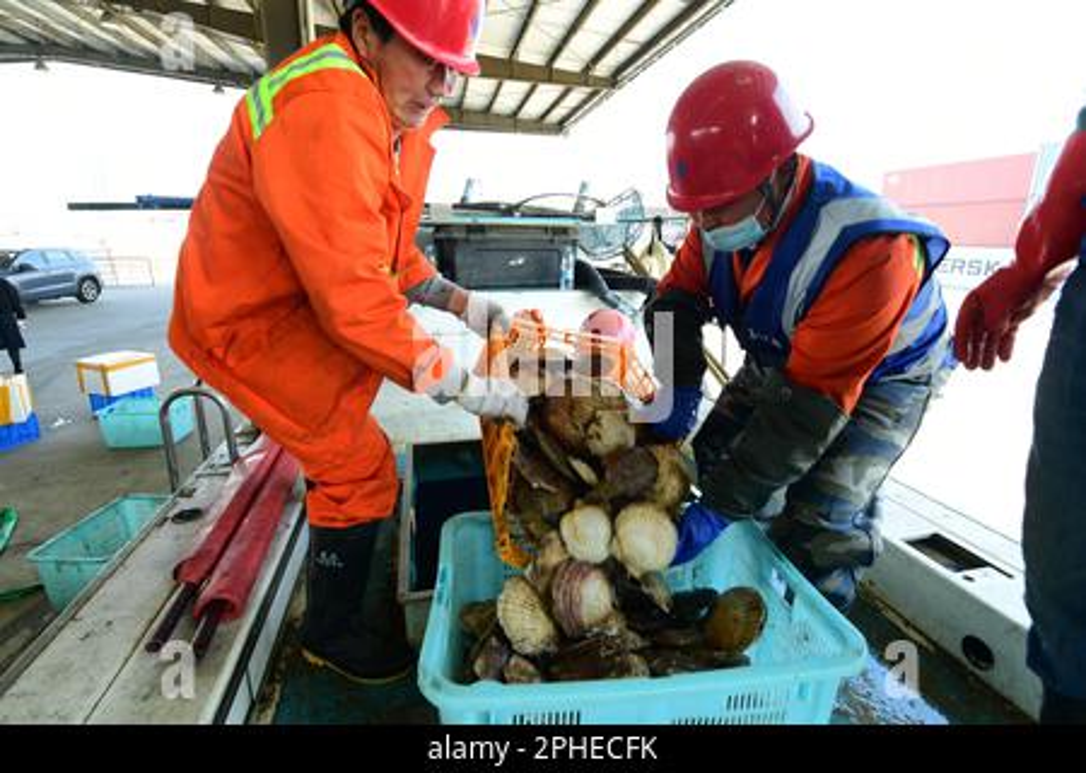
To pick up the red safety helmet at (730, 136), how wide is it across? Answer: Approx. 7.5 inches.
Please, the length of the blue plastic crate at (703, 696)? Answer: Approx. 23.1 inches.
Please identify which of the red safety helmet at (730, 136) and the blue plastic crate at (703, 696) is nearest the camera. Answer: The blue plastic crate.
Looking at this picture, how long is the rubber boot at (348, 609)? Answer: Approx. 12.3 inches.
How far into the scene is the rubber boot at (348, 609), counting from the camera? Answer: Approx. 52.0 inches.
